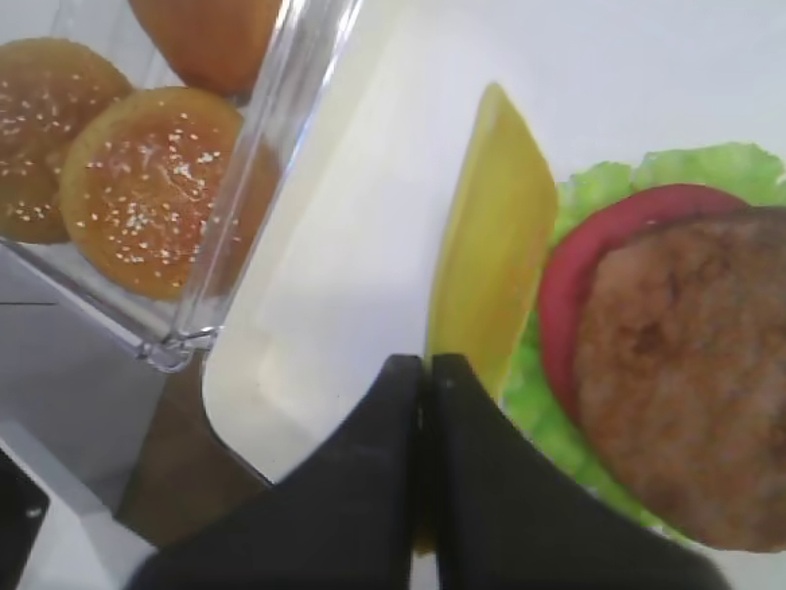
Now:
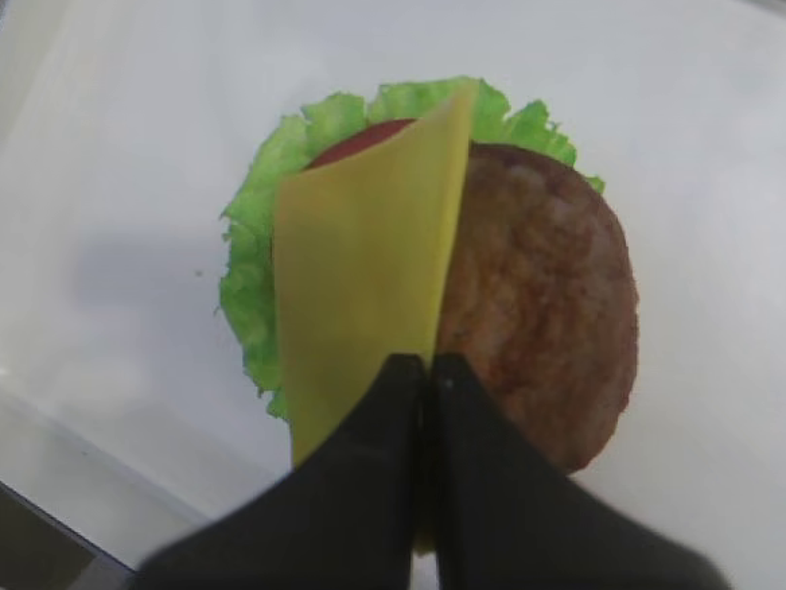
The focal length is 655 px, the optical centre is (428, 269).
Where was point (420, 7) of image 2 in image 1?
[679, 79]
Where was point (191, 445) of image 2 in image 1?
hidden
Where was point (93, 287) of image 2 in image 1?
[368, 330]
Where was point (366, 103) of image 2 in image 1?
[632, 170]
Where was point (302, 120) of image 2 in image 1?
[570, 187]
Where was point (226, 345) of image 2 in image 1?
hidden
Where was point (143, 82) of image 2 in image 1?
[419, 156]
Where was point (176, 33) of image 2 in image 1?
[449, 113]
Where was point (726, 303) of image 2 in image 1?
out of view
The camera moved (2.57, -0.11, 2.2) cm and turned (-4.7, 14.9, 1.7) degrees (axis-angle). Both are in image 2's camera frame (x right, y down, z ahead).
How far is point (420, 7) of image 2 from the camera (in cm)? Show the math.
In image 1: (679, 79)
Lens distortion: small
Corrected for the turn = (679, 79) rotated by (4.7, -14.9, -1.7) degrees = (495, 28)
Disparity in x = 495 - 420 = 75 px
Pixels from centre = 495 - 428 = 67 px
Depth = (focal length * move right - pixels from centre * move ahead) / disparity = (655 * 2.57 - 67 * 2.2) / 75 = (1683.35 - 147.4) / 75 = 1535.95 / 75 = 20.5 cm
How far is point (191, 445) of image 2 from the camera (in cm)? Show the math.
In image 1: hidden, so can't triangulate
Depth ≈ 23.1 cm
